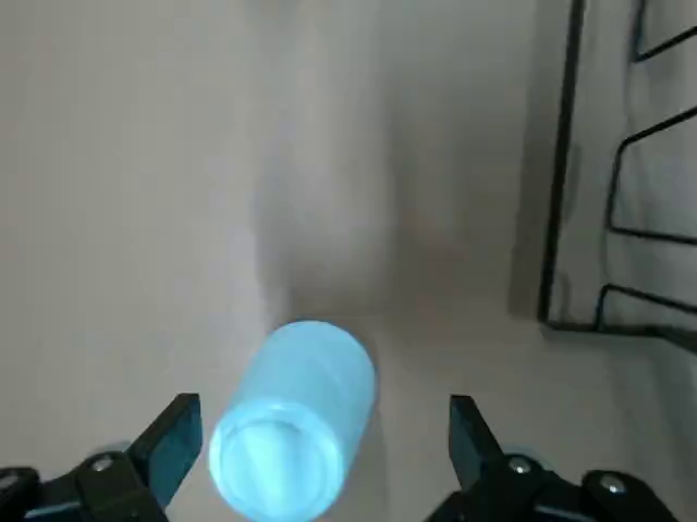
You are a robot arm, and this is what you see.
Next, the distance between point <176, 330> and point <272, 224>.
A) 3.3 inches
B) 1.6 inches
C) 0.7 inches
D) 0.4 inches
A) 3.3 inches
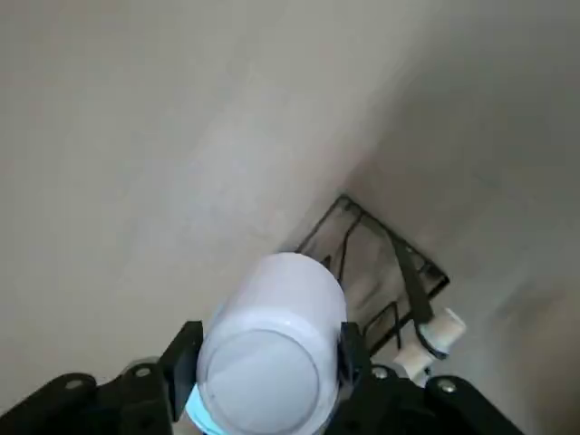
Next, the distance between point <433, 124> and point <275, 197>.
A) 3.4 inches
B) 11.4 inches
C) 6.2 inches
C) 6.2 inches
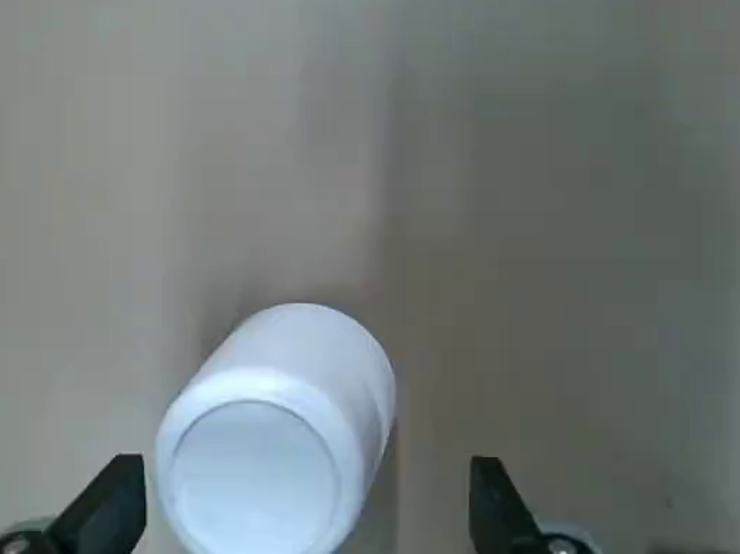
Next, the distance between point <129, 145> and point <476, 510>.
A) 7.2 inches
B) 48.0 inches
C) 25.5 inches
D) 13.5 inches
A) 7.2 inches
